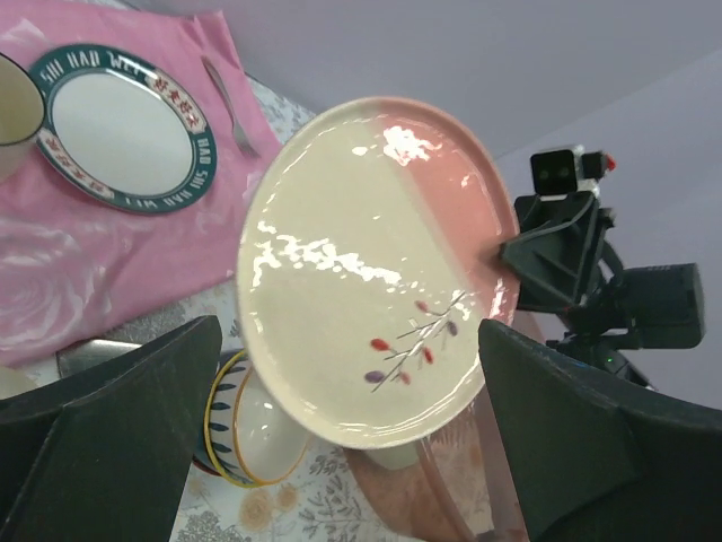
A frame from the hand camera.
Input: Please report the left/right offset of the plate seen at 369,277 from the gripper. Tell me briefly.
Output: Should be 1.1cm to the right.
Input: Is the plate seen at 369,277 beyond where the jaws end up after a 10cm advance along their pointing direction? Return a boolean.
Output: false
